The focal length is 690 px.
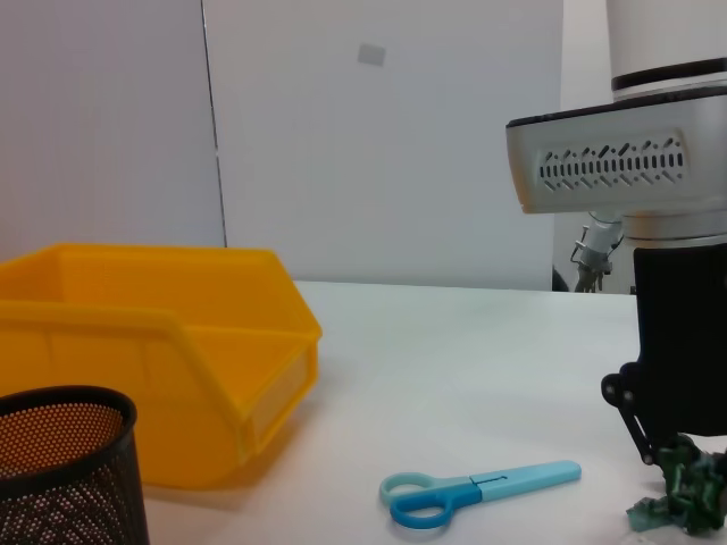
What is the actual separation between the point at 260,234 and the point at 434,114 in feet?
0.862

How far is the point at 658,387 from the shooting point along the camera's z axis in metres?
0.346

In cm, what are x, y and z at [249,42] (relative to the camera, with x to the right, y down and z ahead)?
(-12.3, -26.8, 80.3)

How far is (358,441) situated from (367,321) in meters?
0.239

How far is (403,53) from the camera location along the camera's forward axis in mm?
765

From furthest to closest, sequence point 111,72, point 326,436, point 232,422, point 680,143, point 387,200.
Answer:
point 387,200 → point 111,72 → point 326,436 → point 232,422 → point 680,143

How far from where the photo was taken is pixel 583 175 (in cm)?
29.6

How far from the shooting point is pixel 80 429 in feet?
1.066

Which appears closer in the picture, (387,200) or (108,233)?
(108,233)

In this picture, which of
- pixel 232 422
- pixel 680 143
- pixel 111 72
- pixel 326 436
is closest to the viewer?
pixel 680 143

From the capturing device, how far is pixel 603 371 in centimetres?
56.3

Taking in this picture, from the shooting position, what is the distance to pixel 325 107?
80.3 centimetres

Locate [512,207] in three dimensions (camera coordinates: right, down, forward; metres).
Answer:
(0.177, -0.077, 0.782)

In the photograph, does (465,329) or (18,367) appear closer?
(18,367)

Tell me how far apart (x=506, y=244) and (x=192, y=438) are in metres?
0.495

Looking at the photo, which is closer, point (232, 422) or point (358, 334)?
point (232, 422)

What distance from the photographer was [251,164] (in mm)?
846

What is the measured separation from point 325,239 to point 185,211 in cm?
16.8

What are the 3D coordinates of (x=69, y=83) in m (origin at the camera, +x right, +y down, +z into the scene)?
(-0.248, -0.166, 0.604)

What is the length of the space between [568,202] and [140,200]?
51.4 centimetres

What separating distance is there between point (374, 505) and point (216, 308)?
0.649ft

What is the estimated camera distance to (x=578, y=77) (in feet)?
7.183

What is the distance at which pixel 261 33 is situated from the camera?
796 mm
